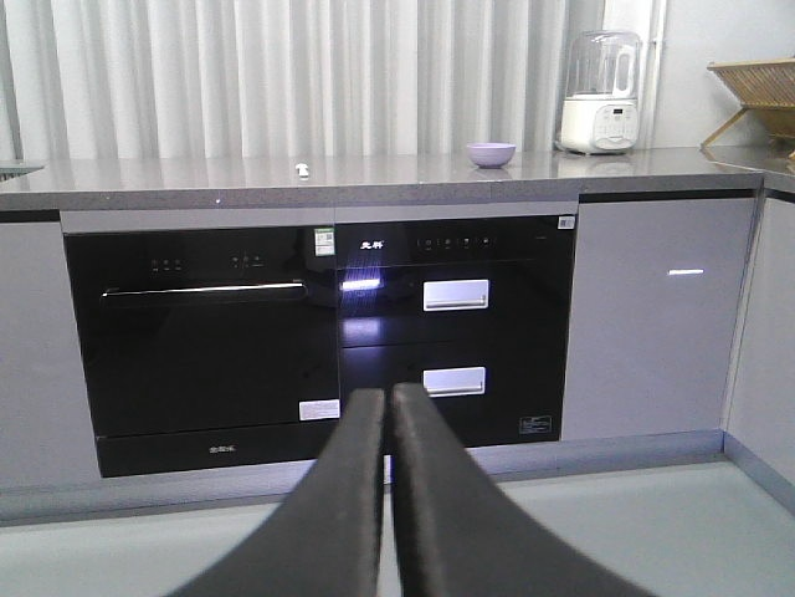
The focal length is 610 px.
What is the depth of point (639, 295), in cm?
155.4
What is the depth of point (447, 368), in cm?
155.1
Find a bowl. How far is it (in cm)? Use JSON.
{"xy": [485, 154], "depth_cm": 164.5}
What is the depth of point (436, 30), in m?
2.015
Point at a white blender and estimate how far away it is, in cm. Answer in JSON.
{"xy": [600, 105], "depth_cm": 182.1}
